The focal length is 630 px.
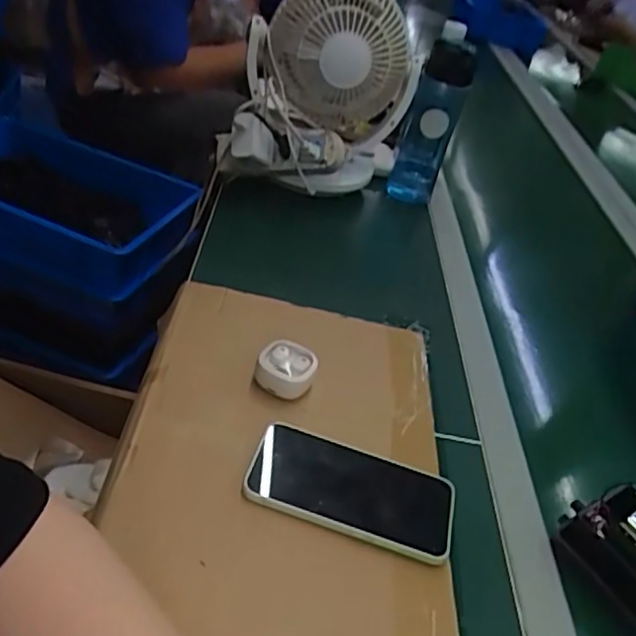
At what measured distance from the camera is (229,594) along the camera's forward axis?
1.330 ft

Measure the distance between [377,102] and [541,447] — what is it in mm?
909

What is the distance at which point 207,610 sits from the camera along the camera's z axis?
39.4 cm

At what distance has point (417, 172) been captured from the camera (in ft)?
3.11

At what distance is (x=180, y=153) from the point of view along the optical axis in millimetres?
1357

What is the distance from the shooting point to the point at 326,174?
81.2 centimetres

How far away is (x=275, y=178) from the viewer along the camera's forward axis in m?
0.84

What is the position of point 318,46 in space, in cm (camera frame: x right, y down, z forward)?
(0.0, -34.0, 79.2)

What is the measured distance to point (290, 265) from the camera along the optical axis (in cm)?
96.2

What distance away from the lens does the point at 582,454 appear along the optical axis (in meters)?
1.38

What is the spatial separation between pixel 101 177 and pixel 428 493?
3.172ft

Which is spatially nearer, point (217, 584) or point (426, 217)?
point (217, 584)

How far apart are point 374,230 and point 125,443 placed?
1.677 feet

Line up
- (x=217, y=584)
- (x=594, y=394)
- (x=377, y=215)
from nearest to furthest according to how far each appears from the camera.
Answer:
(x=217, y=584) → (x=377, y=215) → (x=594, y=394)

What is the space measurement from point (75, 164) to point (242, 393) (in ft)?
2.85

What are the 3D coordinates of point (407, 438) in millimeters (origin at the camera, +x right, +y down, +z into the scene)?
(78, 105, 554)

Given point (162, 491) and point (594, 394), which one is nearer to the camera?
point (162, 491)

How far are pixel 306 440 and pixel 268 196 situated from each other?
0.45 meters

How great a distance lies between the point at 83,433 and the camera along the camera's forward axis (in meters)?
1.07

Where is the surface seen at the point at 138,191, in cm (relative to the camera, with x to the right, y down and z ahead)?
(-33.4, -23.6, 117.8)

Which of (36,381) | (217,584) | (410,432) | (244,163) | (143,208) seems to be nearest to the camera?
(217,584)

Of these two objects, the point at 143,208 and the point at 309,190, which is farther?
the point at 143,208

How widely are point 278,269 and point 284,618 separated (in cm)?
63.3
